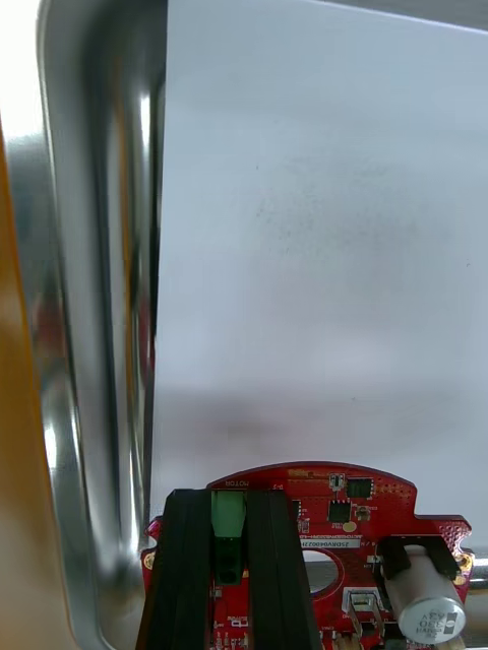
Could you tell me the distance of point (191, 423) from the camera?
0.148 m

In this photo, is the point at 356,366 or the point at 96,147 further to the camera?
the point at 356,366

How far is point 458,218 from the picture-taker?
0.125 m

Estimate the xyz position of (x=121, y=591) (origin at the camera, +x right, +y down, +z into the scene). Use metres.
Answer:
(-0.047, 0.114, 0.163)

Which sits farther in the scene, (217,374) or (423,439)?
(423,439)

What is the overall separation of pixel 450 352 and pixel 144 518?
0.137m

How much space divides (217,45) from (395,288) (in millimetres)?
90

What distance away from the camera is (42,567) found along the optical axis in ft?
0.580

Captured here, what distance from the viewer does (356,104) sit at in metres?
0.110

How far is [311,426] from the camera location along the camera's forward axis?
0.153m

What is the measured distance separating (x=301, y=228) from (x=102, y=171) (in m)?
0.059

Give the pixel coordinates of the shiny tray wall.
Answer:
[90,253]

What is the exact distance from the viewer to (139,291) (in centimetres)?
12.5

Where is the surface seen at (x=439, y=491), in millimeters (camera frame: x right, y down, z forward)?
(90, 77, 174)

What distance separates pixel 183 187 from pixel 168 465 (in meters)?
0.104

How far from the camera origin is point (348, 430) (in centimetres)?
15.6

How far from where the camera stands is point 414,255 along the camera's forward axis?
0.424 feet
